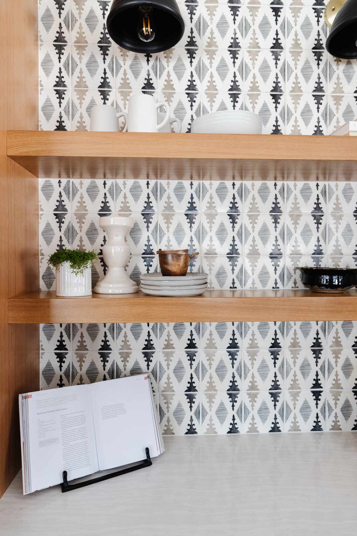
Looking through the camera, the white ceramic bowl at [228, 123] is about 1.43 m away.
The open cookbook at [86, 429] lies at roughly 1.45 m from the camera.
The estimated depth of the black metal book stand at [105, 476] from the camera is 1.43 m.
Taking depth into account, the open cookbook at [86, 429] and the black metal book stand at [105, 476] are 0.13 m apart.
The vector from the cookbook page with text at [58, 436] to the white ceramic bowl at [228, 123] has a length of 0.92 m.
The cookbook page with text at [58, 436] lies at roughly 1.41 m from the camera.
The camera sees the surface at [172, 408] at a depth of 1.67 m.
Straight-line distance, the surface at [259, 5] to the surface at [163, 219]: 0.72 m.
